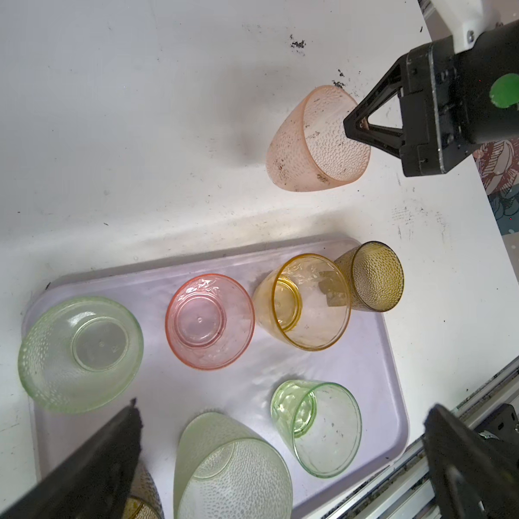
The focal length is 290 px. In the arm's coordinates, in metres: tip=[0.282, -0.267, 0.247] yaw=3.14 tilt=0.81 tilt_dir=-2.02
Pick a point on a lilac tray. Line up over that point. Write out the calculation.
Lilac tray: pixel (175, 392)
Going straight down, the gripper lands at: (198, 368)
Gap right in the image ≈ -0.009 m
Gap up in the image ≈ -0.027 m
Image right, in the arm's axes = (cos(yaw), sin(yaw)) = (cos(3.14), sin(3.14)) = (-1.000, 0.002)
Image up, in the arm's axes = (-sin(yaw), cos(yaw)) = (-0.002, -1.000)
Move = gap right × image right + gap up × image up = -0.009 × (-1.000, 0.002) + (-0.027) × (-0.002, -1.000) = (0.009, 0.027) m
Target = tip + move = (0.282, -0.267) + (0.009, 0.027) = (0.291, -0.240) m
Length of the move = √(0.009² + 0.027²) = 0.028 m
Already lined up (within 0.02 m)? 0.028 ≥ 0.02, so no
